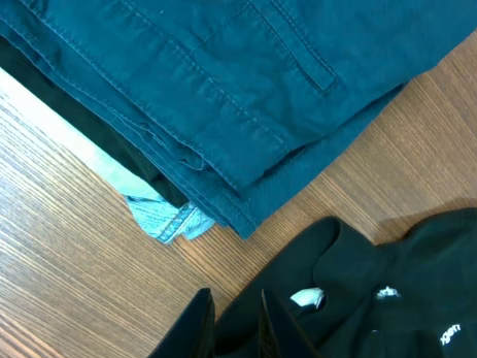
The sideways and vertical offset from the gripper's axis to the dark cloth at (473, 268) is 0.25 metres right and 0.16 metres down.
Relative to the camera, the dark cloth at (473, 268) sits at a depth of 0.36 metres.
